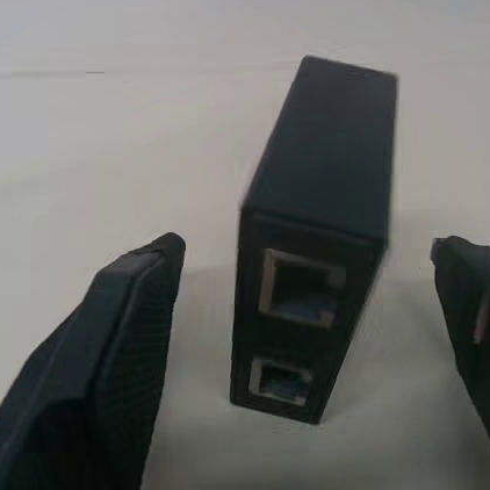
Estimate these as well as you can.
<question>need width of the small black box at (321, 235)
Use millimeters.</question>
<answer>21 mm</answer>
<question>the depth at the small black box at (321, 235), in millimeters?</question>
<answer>64 mm</answer>
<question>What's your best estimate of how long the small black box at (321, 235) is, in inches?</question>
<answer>2.9 in</answer>
